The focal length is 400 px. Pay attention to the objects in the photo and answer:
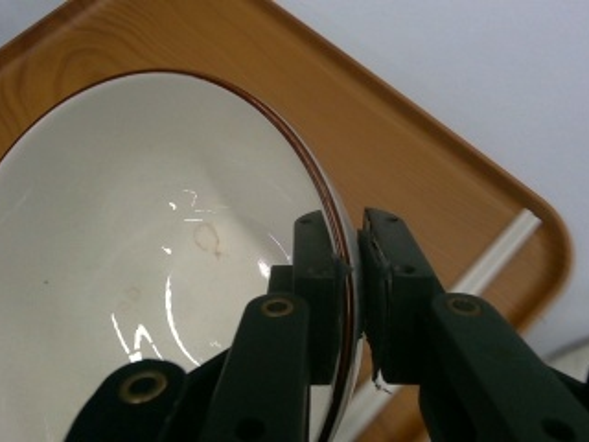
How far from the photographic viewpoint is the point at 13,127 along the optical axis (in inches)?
11.38

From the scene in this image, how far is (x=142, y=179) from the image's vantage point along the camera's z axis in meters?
0.16

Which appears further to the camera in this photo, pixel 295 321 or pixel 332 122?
pixel 332 122

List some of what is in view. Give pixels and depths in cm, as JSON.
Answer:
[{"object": "tray", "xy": [437, 174], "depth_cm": 21.7}, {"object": "bowl", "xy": [135, 267], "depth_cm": 16.9}]

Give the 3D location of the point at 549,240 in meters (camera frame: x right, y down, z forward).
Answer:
(0.126, 0.010, 0.191)

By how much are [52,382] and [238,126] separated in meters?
0.12

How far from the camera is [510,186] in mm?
201

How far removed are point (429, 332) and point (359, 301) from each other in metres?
0.02

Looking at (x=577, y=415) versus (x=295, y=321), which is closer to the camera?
(x=577, y=415)

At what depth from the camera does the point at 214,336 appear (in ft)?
0.52

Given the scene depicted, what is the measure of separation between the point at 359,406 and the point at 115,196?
0.457 ft

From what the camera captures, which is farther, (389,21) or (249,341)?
(389,21)

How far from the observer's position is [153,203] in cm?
16.6

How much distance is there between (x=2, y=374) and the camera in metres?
0.15

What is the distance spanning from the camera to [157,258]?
16.8cm

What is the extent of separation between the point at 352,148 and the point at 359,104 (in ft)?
0.10

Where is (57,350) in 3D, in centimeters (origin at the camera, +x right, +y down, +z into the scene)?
(-9.3, 5.1, 16.2)

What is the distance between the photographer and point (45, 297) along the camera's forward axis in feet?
0.54
